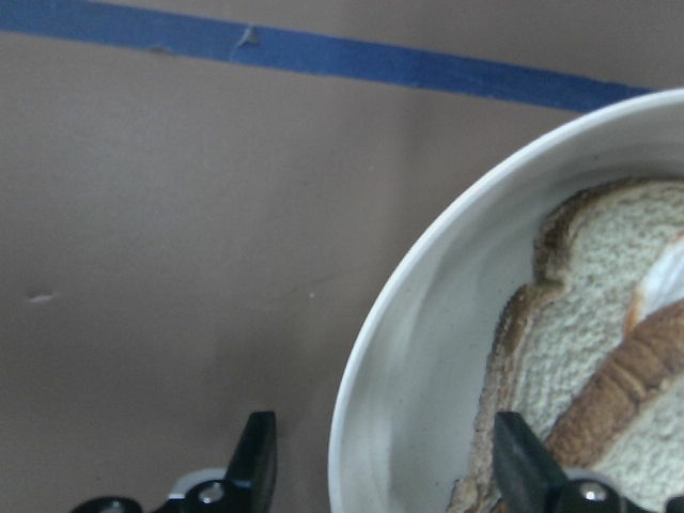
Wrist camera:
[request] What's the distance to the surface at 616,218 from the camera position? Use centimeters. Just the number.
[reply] 13.5
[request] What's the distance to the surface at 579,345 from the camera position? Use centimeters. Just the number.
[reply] 14.5
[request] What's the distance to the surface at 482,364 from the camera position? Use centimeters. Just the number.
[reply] 15.8
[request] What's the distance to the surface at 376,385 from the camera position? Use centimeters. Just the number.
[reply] 14.7
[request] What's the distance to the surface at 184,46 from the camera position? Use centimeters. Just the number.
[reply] 12.7
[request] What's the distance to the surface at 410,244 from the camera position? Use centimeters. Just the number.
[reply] 14.9
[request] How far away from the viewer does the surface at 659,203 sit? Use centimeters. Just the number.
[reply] 13.7
